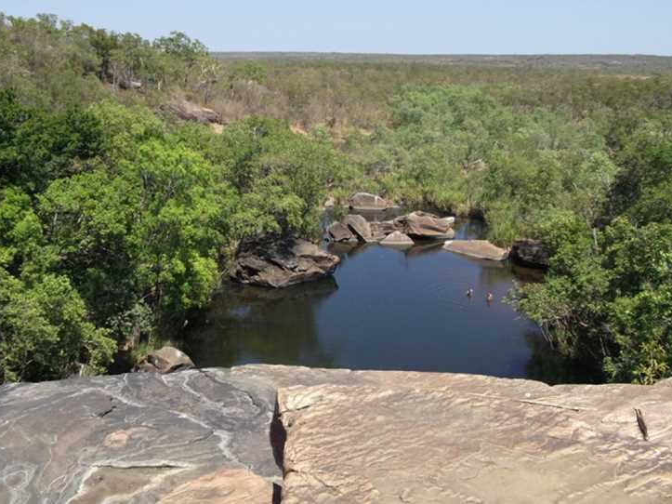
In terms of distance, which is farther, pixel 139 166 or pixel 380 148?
pixel 380 148

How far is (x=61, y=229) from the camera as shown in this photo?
28.0 meters

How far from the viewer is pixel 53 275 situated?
81.9 ft

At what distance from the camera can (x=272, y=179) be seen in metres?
47.0

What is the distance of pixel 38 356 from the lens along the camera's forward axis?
24.6m

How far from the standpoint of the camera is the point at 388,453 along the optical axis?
760cm

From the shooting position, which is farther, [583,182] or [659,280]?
[583,182]

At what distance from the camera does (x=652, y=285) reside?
27175 mm

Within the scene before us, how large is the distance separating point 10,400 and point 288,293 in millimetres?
31977

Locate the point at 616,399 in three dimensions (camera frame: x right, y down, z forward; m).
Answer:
(4.13, 2.17, 9.59)

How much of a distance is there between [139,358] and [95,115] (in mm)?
15951

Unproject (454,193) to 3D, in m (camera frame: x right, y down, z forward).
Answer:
(12.25, -6.04, 67.29)

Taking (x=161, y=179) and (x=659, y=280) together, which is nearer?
(x=659, y=280)

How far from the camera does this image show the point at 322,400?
8.68 metres

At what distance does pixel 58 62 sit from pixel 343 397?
72175 millimetres

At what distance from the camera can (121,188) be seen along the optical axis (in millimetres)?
29712

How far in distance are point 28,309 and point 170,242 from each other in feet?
32.0

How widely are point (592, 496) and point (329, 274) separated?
41.9 meters

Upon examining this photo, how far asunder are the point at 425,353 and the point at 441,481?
2835 cm

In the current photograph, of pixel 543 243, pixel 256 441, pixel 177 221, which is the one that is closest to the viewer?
pixel 256 441

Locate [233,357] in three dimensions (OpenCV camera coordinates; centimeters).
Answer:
(-558, 575, 3499)

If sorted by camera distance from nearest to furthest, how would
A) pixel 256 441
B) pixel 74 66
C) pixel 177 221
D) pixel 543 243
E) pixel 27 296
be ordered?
pixel 256 441 → pixel 27 296 → pixel 177 221 → pixel 543 243 → pixel 74 66

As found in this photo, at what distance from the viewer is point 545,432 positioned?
7.93 meters
